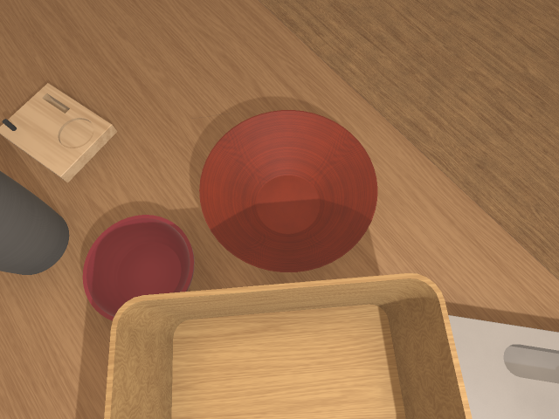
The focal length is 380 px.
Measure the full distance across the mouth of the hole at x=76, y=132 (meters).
0.039
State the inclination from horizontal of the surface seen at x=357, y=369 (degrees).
0
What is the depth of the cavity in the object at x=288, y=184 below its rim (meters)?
0.047
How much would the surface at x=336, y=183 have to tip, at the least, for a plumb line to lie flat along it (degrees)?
46
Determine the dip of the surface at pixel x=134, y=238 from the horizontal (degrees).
50
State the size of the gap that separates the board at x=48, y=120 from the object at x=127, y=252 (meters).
0.094
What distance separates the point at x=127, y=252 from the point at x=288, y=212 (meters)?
0.164
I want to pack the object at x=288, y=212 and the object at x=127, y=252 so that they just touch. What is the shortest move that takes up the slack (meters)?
0.027
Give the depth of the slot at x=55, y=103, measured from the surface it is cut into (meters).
0.013
